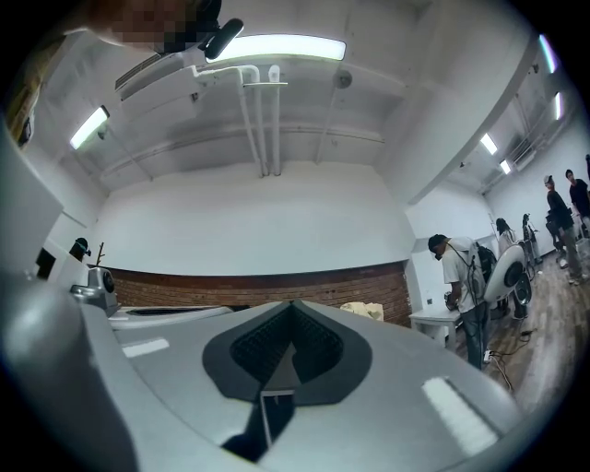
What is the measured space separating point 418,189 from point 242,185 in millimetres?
2404

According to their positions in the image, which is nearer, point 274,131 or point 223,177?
point 274,131

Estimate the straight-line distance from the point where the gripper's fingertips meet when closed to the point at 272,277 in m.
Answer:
1.499

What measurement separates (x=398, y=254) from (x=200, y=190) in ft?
9.577

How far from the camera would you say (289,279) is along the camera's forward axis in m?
1.520

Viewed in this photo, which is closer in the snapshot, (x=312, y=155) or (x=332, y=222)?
(x=332, y=222)

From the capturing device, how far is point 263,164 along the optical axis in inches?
68.14

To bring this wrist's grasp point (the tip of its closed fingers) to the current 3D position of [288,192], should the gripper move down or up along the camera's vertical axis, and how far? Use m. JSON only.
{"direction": "up", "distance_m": 0.616}

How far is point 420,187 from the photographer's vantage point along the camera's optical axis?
4.614 feet

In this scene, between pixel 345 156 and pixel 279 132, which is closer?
pixel 279 132

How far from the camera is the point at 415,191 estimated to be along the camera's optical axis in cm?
150.6

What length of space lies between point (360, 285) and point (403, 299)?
0.684 metres

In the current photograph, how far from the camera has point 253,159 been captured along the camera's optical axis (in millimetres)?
2011

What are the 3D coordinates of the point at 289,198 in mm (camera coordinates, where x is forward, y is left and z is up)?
(1791, 86, 462)

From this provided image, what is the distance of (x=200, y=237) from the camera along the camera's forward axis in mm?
1505

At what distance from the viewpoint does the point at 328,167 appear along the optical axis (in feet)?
6.883

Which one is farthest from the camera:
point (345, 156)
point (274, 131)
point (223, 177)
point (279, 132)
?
point (345, 156)

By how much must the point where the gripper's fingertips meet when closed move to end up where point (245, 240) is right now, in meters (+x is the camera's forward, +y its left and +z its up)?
(1.428, 0.562, -0.019)

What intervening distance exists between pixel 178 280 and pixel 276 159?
201.0cm

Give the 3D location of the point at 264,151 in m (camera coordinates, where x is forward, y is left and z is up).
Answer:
(1.564, 0.391, 1.023)

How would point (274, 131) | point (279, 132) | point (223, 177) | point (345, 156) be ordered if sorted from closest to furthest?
point (274, 131)
point (279, 132)
point (223, 177)
point (345, 156)

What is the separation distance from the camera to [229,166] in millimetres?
1988

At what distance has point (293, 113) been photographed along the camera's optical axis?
1517 millimetres

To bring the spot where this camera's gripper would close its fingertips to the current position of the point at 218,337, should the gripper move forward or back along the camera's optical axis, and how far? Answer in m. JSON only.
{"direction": "back", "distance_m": 0.048}

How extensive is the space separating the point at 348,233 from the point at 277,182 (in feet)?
3.837

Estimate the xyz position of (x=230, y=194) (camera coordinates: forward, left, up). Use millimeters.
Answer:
(1764, 895, 532)

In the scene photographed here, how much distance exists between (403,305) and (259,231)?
2069mm
